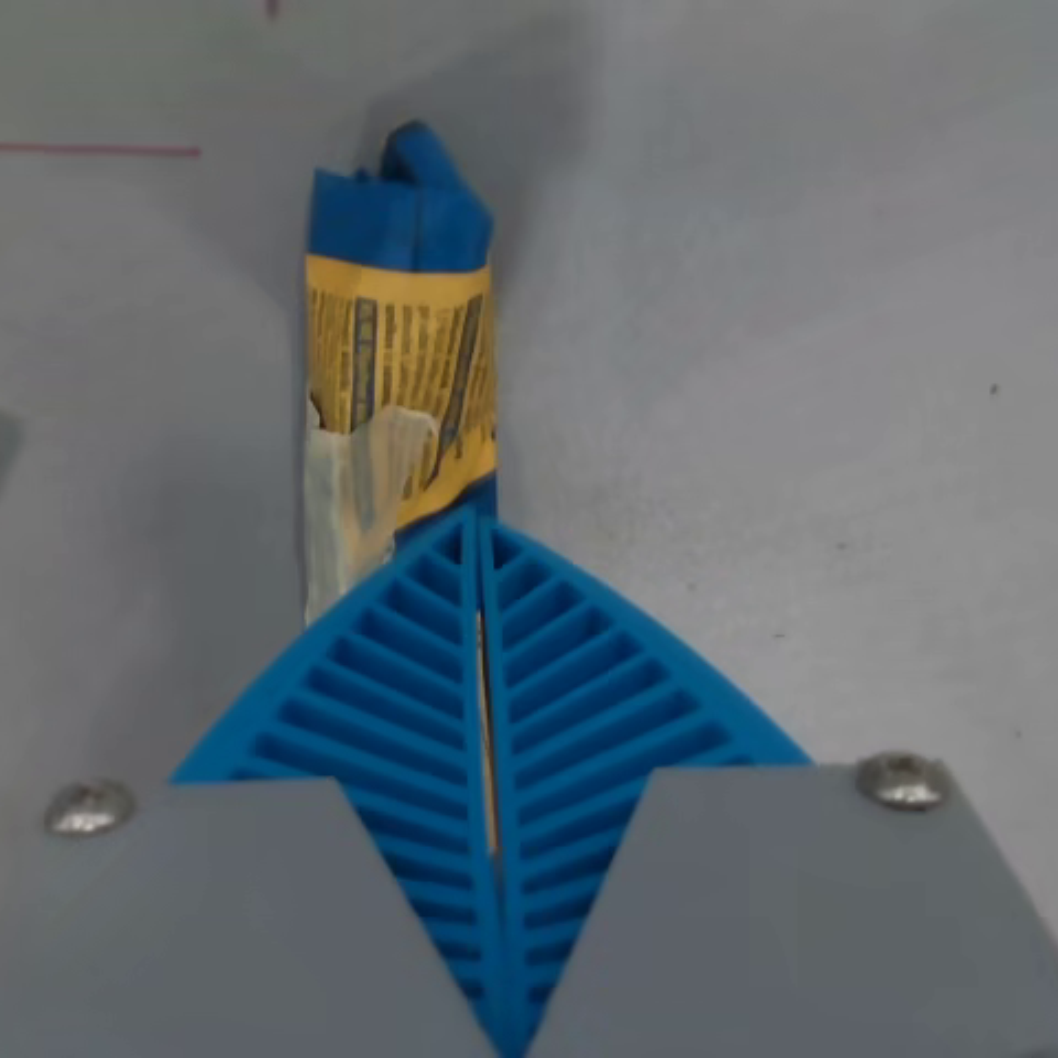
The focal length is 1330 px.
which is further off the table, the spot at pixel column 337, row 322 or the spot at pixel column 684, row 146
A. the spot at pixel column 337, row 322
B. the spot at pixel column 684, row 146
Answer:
A. the spot at pixel column 337, row 322
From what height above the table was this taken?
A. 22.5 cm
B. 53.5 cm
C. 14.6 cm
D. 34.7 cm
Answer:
A. 22.5 cm
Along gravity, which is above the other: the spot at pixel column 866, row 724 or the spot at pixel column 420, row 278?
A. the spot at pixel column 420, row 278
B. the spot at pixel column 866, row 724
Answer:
A. the spot at pixel column 420, row 278
